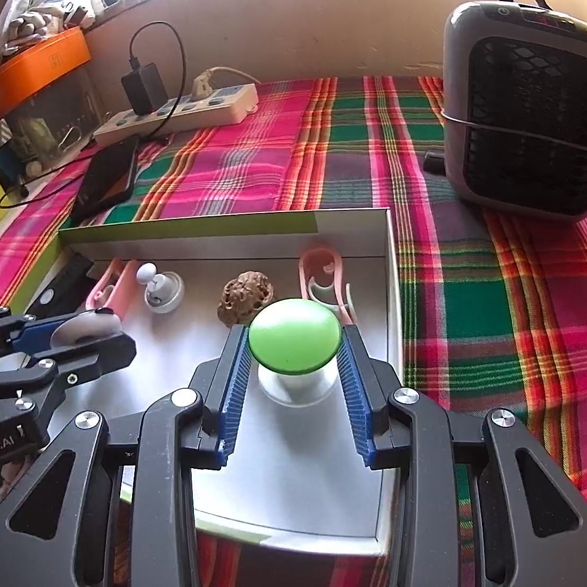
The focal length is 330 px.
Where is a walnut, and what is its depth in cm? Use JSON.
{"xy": [246, 302], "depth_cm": 14.5}
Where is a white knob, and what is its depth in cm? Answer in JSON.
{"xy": [159, 288], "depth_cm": 17.0}
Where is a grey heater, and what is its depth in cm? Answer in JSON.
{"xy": [532, 107], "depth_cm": 12.6}
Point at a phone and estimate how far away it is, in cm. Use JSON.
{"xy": [109, 177], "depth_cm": 31.3}
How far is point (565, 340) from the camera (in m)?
0.119
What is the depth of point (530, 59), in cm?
11.1
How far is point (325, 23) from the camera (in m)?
0.392
